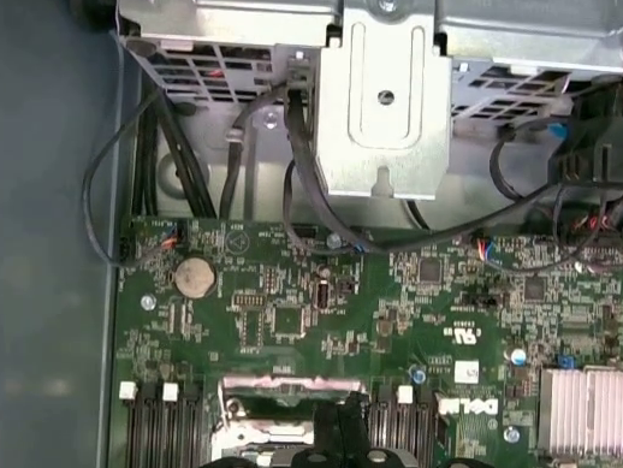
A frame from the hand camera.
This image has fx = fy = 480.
Relative to the camera, is the surface at column 220, row 410 nearer than the surface at column 0, row 361?
A) Yes B) No
B
Relative to the camera, is the surface at column 207, row 200 nearer than the surface at column 362, row 90?
A) Yes B) No
B
Find the distance between the surface at column 401, row 231 and the camera.
A) 151 millimeters B) 254 millimeters
B
Distance of the surface at column 254, row 141 from the lens?
A) 892 millimeters B) 263 millimeters C) 395 millimeters D) 593 millimeters
B
Depth reading at the surface at column 496, row 420?
A) 157 millimeters B) 257 millimeters
B
